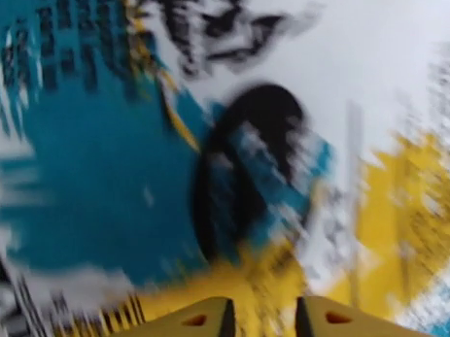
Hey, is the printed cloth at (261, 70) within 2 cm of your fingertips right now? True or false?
False
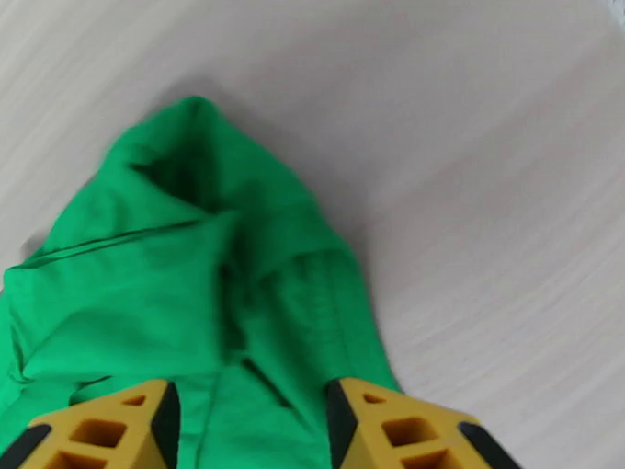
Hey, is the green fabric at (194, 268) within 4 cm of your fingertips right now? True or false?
False
